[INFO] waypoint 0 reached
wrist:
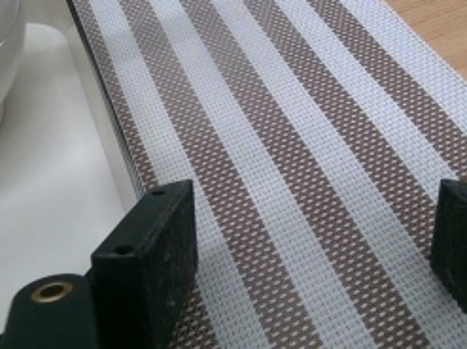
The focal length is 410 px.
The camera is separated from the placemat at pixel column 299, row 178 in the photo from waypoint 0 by 120 mm.
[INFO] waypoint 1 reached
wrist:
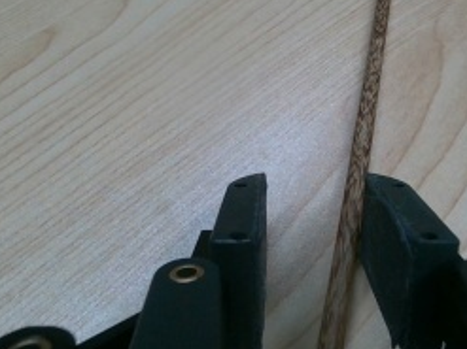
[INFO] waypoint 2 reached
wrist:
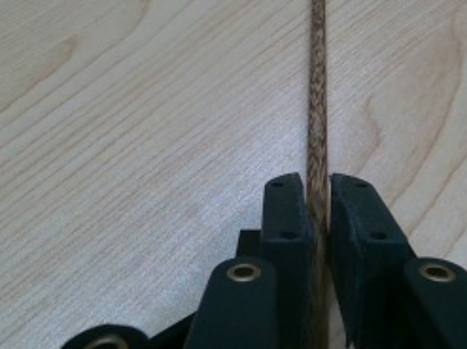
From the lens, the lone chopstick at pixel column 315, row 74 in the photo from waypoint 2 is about 139 mm away.
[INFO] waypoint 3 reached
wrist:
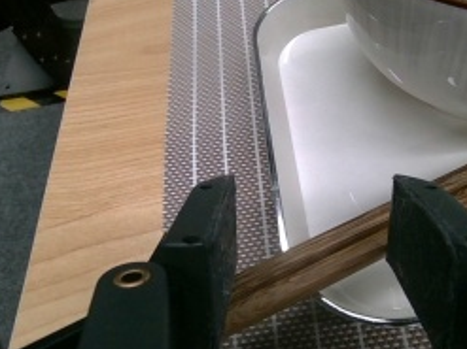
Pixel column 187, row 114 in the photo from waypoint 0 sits 140 mm from the camera.
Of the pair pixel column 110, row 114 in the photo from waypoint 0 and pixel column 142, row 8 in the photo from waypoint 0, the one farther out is pixel column 142, row 8 in the photo from waypoint 0.
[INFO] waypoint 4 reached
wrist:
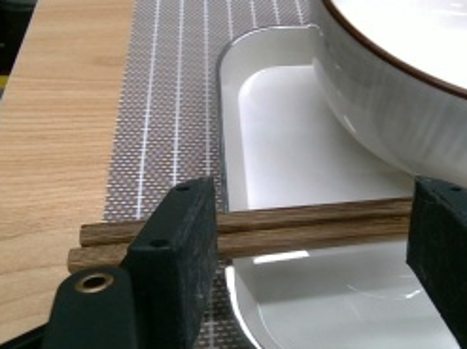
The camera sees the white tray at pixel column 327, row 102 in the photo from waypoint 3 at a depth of 168 mm.
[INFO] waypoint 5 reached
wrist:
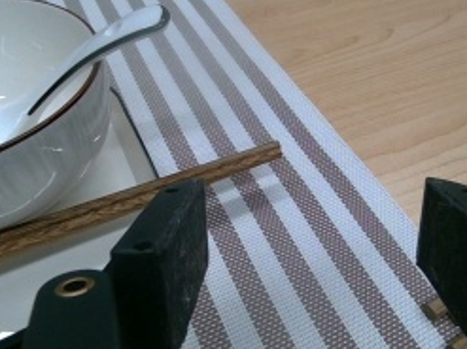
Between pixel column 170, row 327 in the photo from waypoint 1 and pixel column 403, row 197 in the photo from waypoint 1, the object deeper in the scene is pixel column 403, row 197 in the photo from waypoint 1.
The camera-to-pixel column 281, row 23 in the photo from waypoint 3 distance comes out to 186 mm.
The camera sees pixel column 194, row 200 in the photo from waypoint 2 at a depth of 119 mm.
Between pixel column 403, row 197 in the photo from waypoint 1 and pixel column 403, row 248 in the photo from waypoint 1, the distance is 16 mm.
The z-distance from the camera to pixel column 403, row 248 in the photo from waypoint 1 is 71 mm.
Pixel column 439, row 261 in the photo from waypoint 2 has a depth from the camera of 68 mm.
